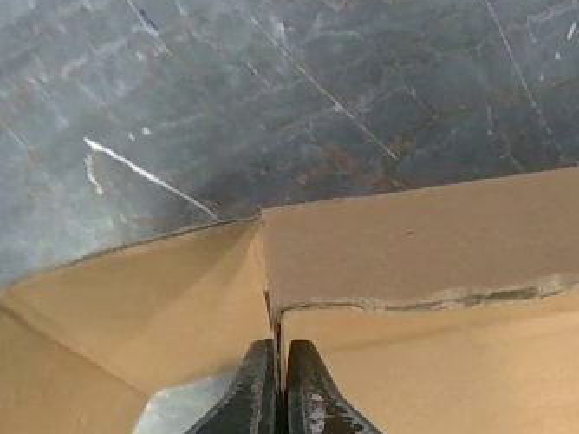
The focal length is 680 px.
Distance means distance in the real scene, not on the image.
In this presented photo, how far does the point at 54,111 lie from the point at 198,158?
6.8 centimetres

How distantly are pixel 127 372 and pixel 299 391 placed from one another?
19.4 centimetres

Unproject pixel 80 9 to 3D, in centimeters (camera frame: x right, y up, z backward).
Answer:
(-9.3, 9.2, -30.9)

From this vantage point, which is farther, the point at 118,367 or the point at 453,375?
the point at 453,375

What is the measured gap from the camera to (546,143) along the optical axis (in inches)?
12.87

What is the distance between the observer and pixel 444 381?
32.0 cm

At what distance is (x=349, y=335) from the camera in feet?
1.025

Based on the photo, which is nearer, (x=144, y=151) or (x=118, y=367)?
(x=118, y=367)

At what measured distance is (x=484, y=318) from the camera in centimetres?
31.9

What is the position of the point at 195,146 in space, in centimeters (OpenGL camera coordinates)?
(-4.4, 3.2, -31.6)

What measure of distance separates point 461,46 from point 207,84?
120 millimetres

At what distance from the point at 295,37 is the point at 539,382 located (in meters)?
0.202

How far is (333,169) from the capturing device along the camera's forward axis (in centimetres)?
32.1

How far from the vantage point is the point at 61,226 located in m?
0.314

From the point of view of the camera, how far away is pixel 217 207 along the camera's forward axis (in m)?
0.318

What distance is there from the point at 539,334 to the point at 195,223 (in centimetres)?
17.4

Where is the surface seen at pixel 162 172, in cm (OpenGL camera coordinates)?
(-5.9, 2.0, -31.5)

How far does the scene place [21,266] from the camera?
314 mm

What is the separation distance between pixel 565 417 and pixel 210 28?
0.253 metres

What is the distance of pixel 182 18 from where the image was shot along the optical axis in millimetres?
312
